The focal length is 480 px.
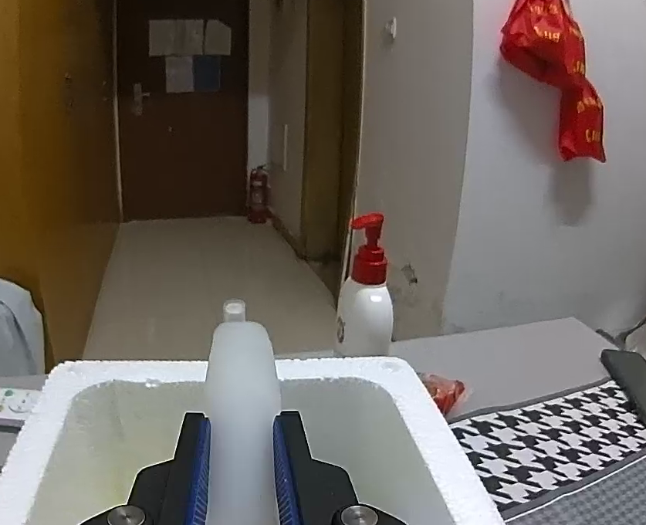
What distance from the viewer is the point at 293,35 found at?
9.512 ft

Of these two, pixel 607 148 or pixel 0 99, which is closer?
pixel 0 99

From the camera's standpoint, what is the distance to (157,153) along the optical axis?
11.740 ft

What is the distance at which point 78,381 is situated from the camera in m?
0.195

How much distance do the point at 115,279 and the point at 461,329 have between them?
6.405 ft

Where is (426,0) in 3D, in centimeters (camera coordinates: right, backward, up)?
(39.7, -147.3, 92.0)

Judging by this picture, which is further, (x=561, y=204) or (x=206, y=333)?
(x=206, y=333)

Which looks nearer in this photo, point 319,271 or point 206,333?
point 206,333

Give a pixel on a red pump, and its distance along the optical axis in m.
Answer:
[366,292], 0.368 m

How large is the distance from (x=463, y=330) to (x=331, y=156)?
1.557m

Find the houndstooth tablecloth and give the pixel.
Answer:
(615, 485)

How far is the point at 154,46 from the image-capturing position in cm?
328.5

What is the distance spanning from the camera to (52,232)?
4.693 feet

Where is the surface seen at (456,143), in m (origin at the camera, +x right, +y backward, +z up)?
(0.430, -1.438, 0.377)

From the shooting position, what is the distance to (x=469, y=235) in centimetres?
148.7

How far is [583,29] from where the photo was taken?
137.4cm

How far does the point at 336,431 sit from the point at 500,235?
143.8cm

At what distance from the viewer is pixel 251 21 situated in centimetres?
345.0

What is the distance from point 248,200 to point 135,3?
1.875 metres
